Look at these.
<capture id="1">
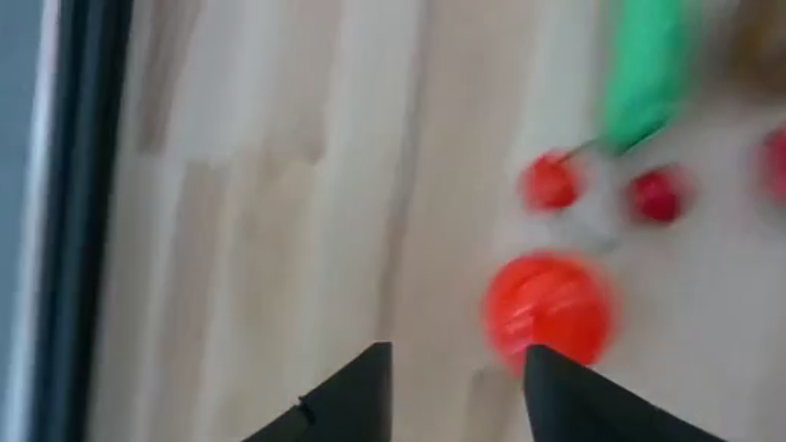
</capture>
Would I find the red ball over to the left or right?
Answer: right
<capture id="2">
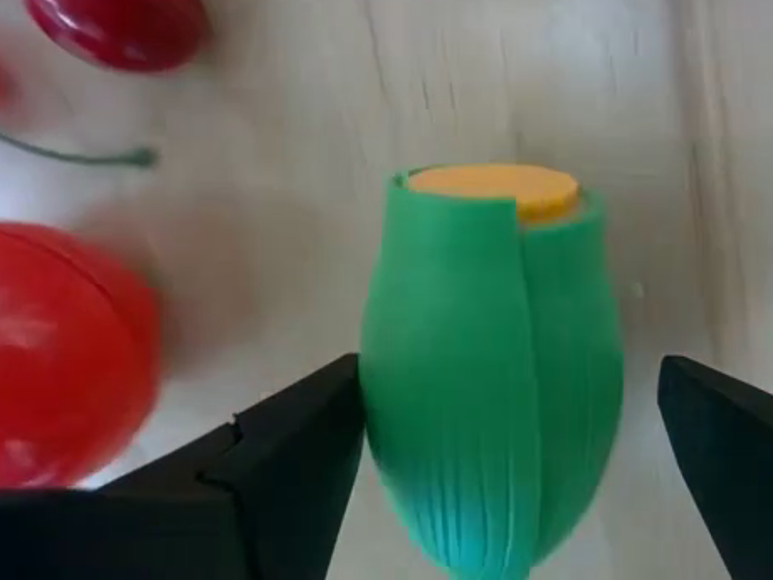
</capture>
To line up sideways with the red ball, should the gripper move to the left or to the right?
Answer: left
